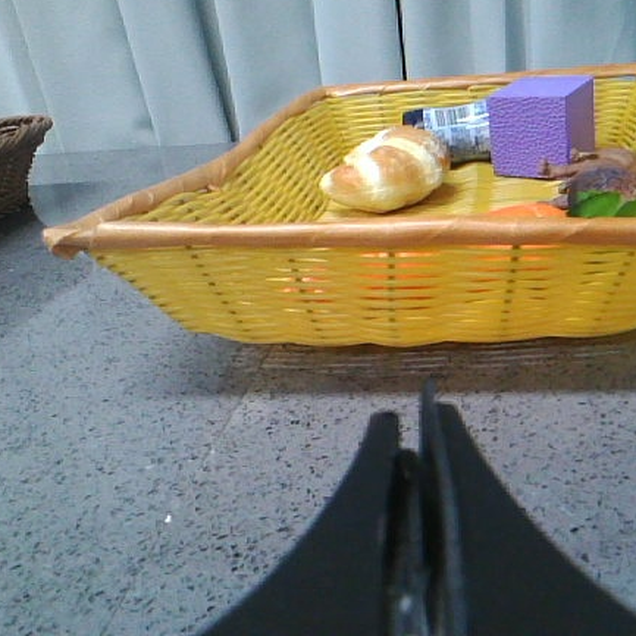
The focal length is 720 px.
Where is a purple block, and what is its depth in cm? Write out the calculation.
Position in the image: (542, 113)
Edge pixels: (490, 128), (594, 125)
Span in pixels = √((594 − 490)² + (128 − 125)²) = 104 px
Physical span ≈ 7.6 cm
Distance from the camera = focal length × physical span ÷ span in pixels = 720 × 7.6 ÷ 104 = 52.6 cm
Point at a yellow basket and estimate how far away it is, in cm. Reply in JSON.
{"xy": [235, 246], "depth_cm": 26.7}
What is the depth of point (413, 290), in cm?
27.5
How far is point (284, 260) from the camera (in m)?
0.271
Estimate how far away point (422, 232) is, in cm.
25.4
